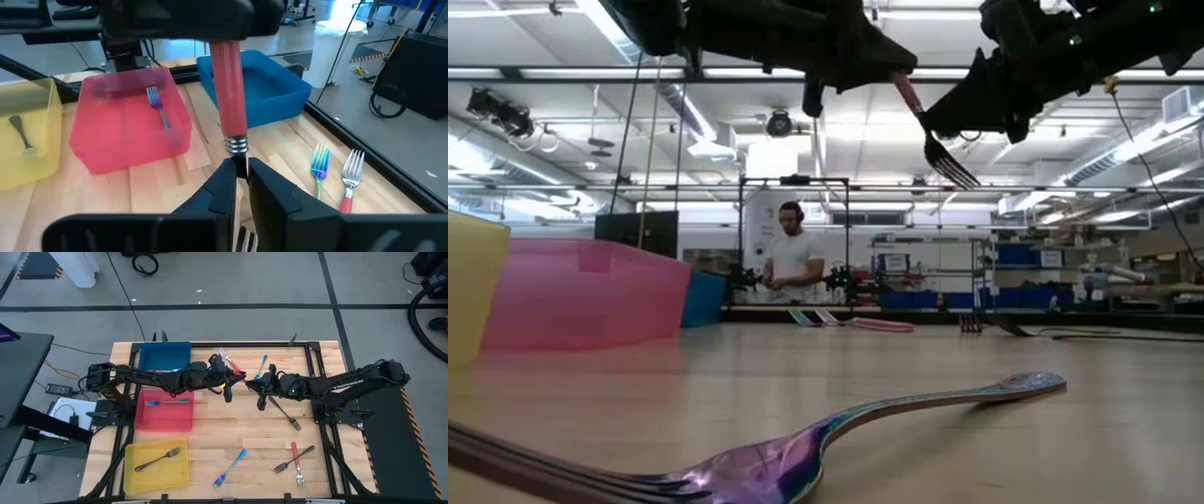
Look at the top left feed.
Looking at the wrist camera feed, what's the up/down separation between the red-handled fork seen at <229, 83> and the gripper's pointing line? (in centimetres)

Up by 3.9 centimetres.

